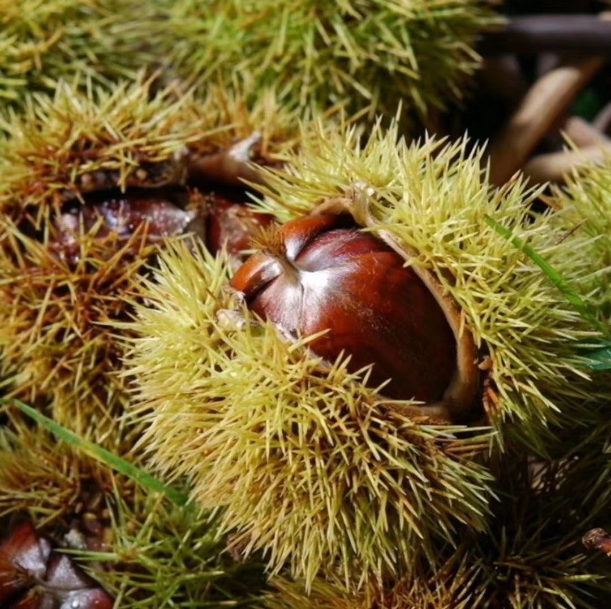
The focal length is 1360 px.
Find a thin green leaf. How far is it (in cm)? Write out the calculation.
Location: (549, 273)
Opposite edges: (486, 214), (607, 331)
Apparent span = sqrt((607 - 486)^2 + (331 - 214)^2) = 168 px
Real span ≈ 2.3 cm
Distance from the camera = focal length * real span / apparent span = 1360 * 2.3 / 168 = 18.6 cm
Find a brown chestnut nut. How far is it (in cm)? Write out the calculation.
Location: (352, 304)
Opposite edges: (266, 240), (453, 373)
Apparent span = sqrt((453 - 266)^2 + (373 - 240)^2) = 229 px
Real span ≈ 3.2 cm
Distance from the camera = focal length * real span / apparent span = 1360 * 3.2 / 229 = 19.0 cm
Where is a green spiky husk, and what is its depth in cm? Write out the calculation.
Location: (292, 438)
Opposite edges: (136, 322), (433, 542)
Apparent span = sqrt((433 - 136)^2 + (542 - 322)^2) = 370 px
Real span ≈ 5.0 cm
Distance from the camera = focal length * real span / apparent span = 1360 * 5.0 / 370 = 18.4 cm
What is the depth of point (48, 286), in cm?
21.7
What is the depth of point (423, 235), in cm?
18.7
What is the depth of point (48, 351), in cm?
21.7
